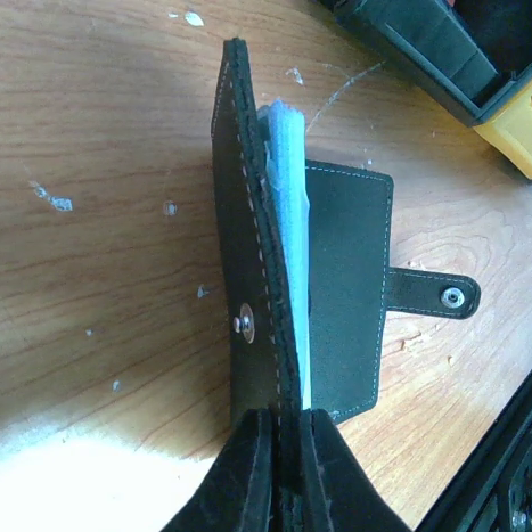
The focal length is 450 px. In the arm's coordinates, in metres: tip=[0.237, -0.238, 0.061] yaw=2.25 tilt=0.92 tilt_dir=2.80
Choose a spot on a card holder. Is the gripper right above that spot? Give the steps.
Card holder: pixel (354, 287)
Spot straight below the gripper: (152, 394)
Error right in the picture ≈ 0.084 m
Error up in the picture ≈ 0.029 m
Picture right, in the arm's axes = (cos(yaw), sin(yaw)) = (cos(2.25), sin(2.25)) = (-0.628, 0.778)
Picture up, in the arm's axes = (-sin(yaw), cos(yaw)) = (-0.778, -0.628)
Move = error right × picture right + error up × picture up = 0.084 × (-0.628, 0.778) + 0.029 × (-0.778, -0.628) = (-0.075, 0.047) m
New position = tip + move = (0.237, -0.238) + (-0.075, 0.047) = (0.162, -0.191) m
Length of the move = √((-0.075)² + 0.047²) = 0.089 m
Lined up (within 0.02 m)? 0.089 ≥ 0.02, so no
